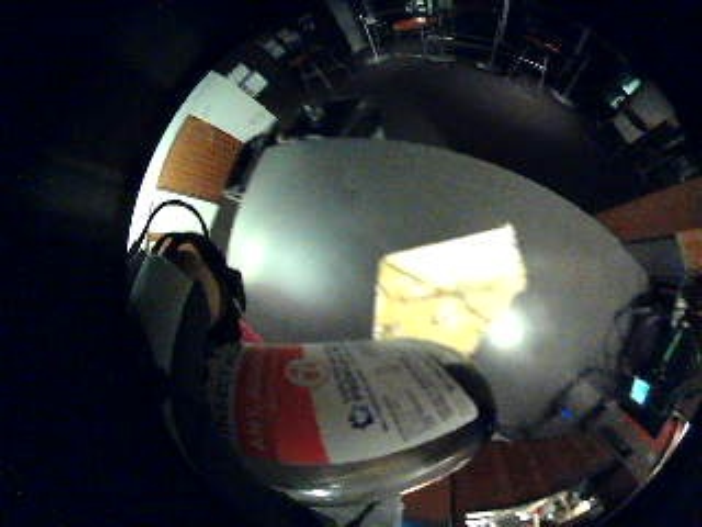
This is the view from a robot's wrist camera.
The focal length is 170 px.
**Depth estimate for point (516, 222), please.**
Approx. 0.275 meters

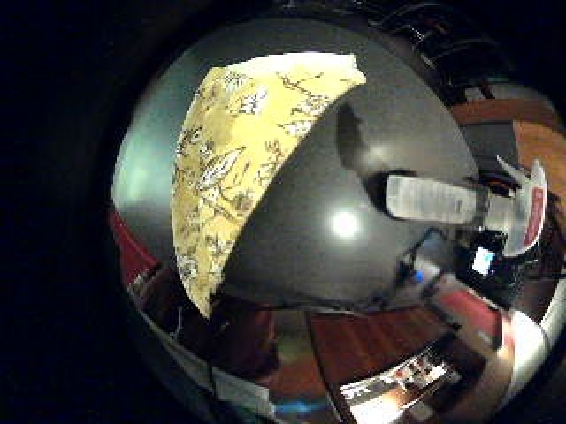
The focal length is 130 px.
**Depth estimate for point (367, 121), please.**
Approx. 0.180 meters

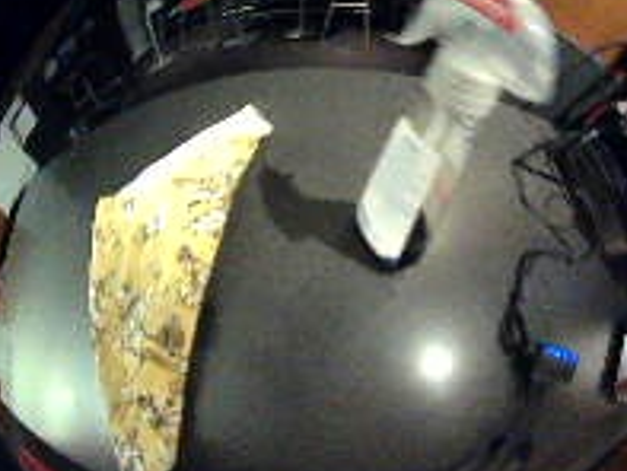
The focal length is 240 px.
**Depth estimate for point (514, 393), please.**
Approx. 0.166 meters

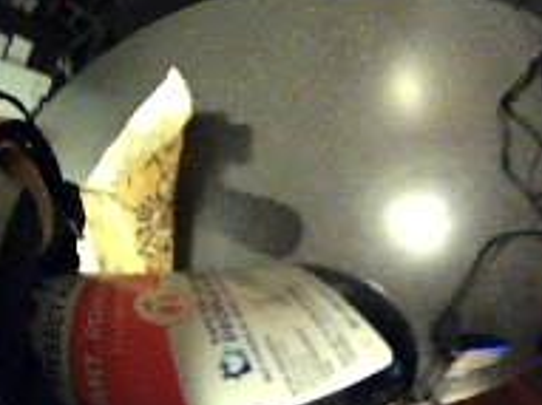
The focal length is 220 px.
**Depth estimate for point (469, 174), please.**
Approx. 0.151 meters

